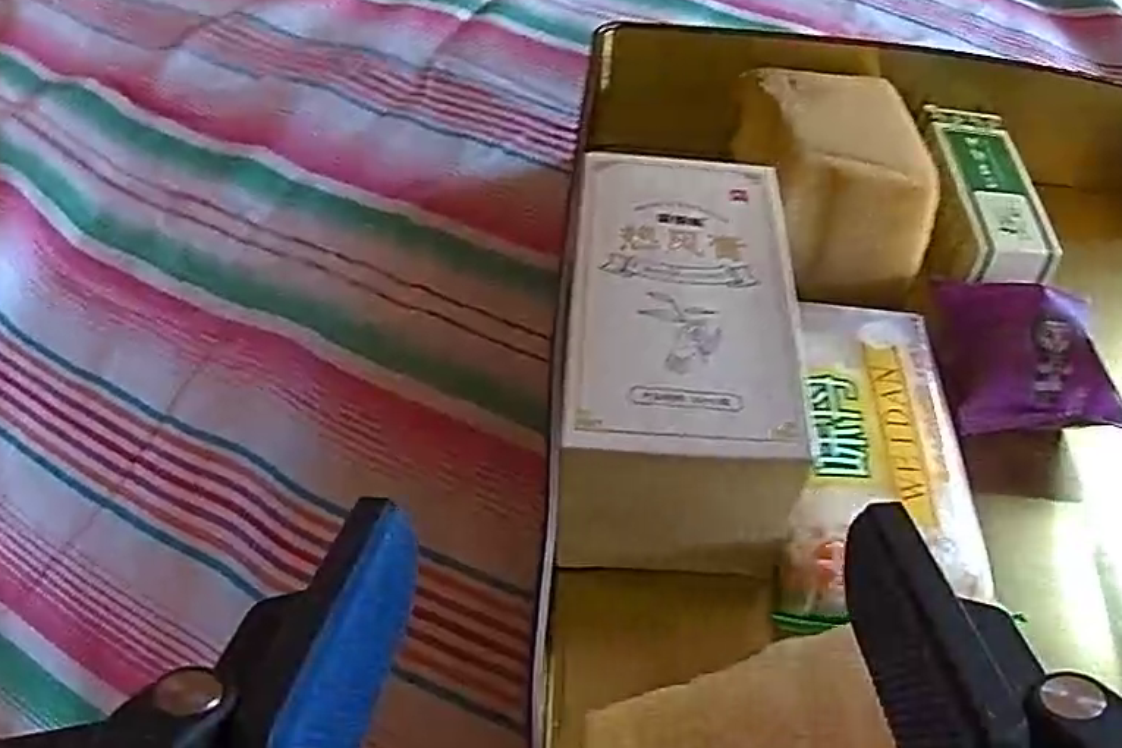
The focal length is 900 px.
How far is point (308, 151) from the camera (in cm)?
30.9
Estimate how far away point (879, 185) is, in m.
0.240
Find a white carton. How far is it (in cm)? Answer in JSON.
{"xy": [685, 439], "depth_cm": 17.5}
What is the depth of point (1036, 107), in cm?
30.8
